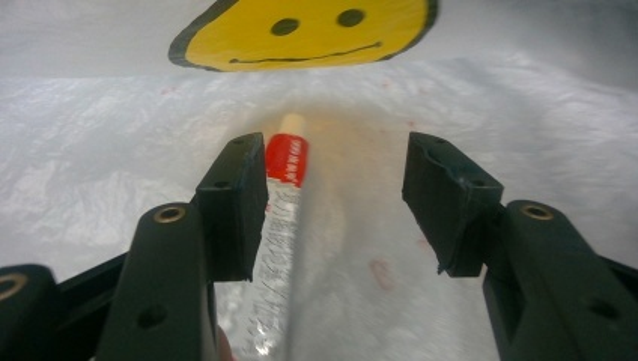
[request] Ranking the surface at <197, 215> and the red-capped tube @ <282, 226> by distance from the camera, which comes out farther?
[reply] red-capped tube @ <282, 226>
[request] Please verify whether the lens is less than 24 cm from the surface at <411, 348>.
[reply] Yes
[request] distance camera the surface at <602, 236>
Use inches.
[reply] 6.6
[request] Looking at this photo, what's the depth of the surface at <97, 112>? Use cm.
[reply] 17.7
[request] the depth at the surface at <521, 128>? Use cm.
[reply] 21.2
